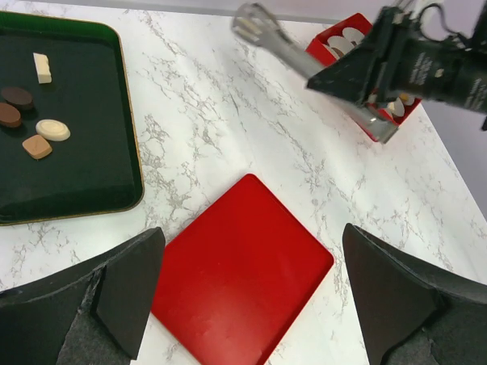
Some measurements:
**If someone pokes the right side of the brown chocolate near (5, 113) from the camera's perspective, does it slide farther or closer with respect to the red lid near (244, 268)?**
farther

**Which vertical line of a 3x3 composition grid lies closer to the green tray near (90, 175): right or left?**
left

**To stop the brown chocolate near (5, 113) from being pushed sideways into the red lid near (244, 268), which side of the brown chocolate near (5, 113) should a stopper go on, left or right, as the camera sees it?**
right

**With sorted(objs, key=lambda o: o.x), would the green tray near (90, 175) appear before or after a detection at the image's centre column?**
before

